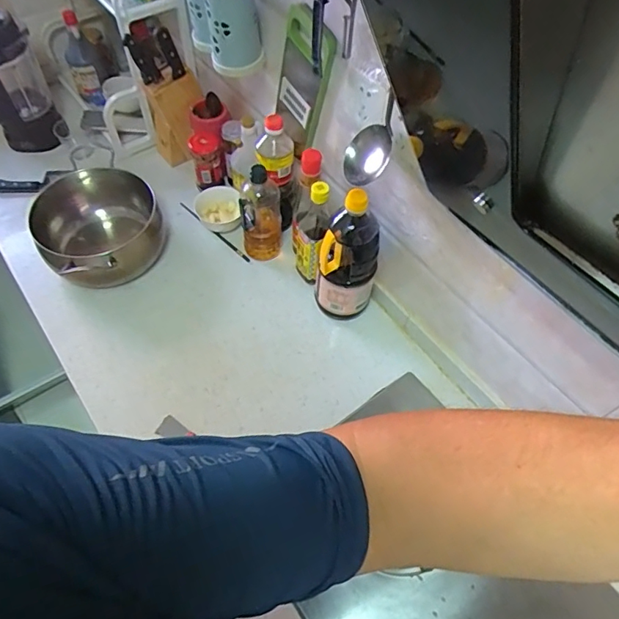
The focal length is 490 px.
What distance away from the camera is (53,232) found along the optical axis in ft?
3.169

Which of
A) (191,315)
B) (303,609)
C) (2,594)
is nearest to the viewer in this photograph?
(2,594)

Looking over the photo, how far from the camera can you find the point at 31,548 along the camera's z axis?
17.6cm

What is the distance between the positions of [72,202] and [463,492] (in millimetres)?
1000

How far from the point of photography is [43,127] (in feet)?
3.905

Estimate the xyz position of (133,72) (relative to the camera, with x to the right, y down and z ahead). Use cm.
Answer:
(-39.9, -53.8, 111.6)

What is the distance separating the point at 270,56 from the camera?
0.901m

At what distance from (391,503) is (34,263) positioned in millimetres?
989

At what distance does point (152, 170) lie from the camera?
1204 mm

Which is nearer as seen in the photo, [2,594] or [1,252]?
[2,594]

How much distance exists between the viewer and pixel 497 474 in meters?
0.246

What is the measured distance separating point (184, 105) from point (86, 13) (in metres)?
0.584

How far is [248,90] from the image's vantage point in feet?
3.347

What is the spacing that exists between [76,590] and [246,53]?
3.062 feet

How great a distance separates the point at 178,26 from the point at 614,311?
41.46 inches

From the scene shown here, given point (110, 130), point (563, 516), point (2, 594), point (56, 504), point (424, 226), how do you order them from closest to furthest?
point (2, 594), point (56, 504), point (563, 516), point (424, 226), point (110, 130)

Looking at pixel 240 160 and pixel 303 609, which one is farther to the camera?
pixel 240 160

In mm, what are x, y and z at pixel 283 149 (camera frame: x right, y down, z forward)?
(-52, -320, 988)

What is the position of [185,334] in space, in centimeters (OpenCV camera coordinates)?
(-24.3, 4.8, 96.8)

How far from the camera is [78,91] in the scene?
51.94 inches

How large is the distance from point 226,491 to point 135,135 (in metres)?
1.208

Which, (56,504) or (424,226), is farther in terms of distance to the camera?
(424,226)

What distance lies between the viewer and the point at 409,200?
0.789 meters
